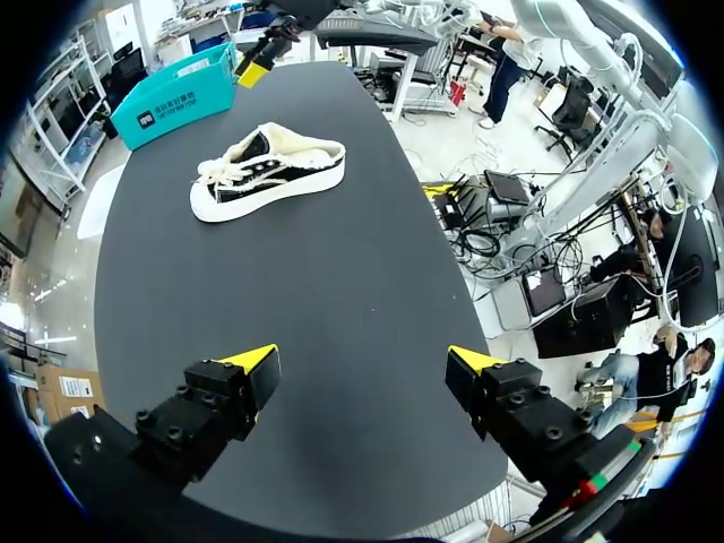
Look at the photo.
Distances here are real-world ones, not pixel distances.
The straight-line distance between point (327, 319) and point (414, 197) is 24 cm.
From the camera's viewpoint, the closer of point (270, 72) and point (524, 121) is point (270, 72).
Of point (427, 377) and point (414, 197), the camera is closer to point (427, 377).
